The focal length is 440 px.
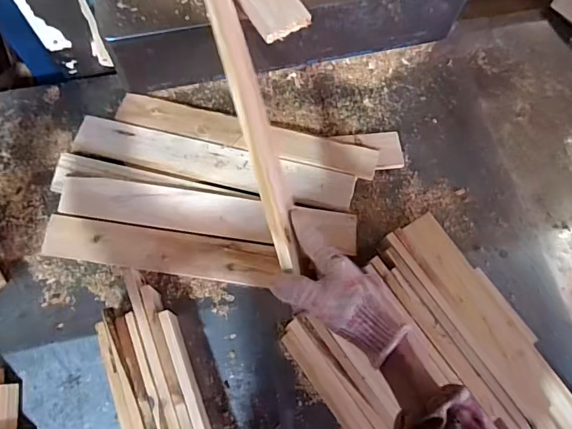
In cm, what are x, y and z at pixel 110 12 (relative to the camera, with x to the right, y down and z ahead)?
(-23.0, -26.5, 57.6)

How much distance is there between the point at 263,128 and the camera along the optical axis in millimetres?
524

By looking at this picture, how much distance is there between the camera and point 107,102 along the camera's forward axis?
0.823 metres

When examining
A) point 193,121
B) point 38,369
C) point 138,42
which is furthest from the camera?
point 193,121

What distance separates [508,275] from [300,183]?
1.259 ft

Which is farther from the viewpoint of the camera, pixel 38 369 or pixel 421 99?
pixel 421 99

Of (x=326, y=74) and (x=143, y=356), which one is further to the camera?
(x=326, y=74)

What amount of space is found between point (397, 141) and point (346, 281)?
0.425 meters

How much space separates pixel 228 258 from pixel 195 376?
18.6cm

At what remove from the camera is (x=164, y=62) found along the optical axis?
0.626 m

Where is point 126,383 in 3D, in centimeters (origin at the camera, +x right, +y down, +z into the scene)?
(-21.9, 23.3, 60.2)

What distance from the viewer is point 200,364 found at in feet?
2.213

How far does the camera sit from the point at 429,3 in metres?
0.647

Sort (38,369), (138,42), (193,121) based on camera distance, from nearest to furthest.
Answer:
(138,42)
(38,369)
(193,121)

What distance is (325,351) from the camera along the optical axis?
626 mm

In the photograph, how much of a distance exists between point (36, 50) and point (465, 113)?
31.23 inches

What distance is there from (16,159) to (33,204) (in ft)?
0.322

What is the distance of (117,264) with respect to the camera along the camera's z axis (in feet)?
2.379

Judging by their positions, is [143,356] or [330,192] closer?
[143,356]

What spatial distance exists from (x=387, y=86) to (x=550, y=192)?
357 mm

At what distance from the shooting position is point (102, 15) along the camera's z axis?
57.7 centimetres

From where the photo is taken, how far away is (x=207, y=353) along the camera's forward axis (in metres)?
0.680

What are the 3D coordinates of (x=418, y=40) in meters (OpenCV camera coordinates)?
(0.215, -0.283, 0.713)
